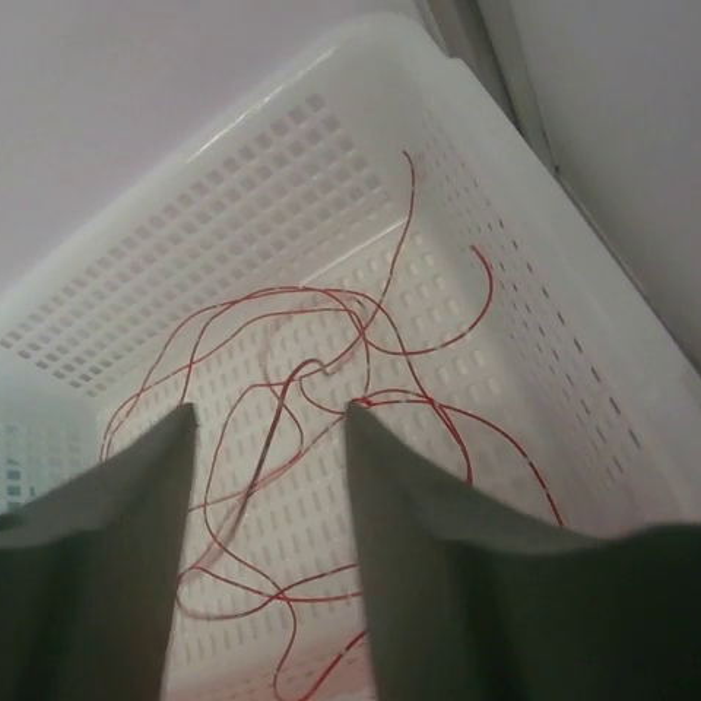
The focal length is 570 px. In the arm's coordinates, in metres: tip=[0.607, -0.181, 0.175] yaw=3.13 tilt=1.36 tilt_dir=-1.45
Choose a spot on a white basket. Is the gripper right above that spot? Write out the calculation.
White basket: pixel (291, 193)
Where the gripper would land: (447, 509)
Error right in the picture ≈ -0.048 m
Error up in the picture ≈ 0.169 m
Picture right, in the arm's axes = (cos(yaw), sin(yaw)) = (cos(3.13), sin(3.13)) = (-1.000, 0.012)
Picture up, in the arm's axes = (-sin(yaw), cos(yaw)) = (-0.012, -1.000)
Move = error right · picture right + error up · picture up = -0.048 · (-1.000, 0.012) + 0.169 · (-0.012, -1.000) = (0.046, -0.170) m
New position = tip + move = (0.607, -0.181) + (0.046, -0.170) = (0.653, -0.351) m
Distance to move = √(0.046² + (-0.170)²) = 0.176 m
Lined up (within 0.02 m)? 0.176 ≥ 0.02, so no
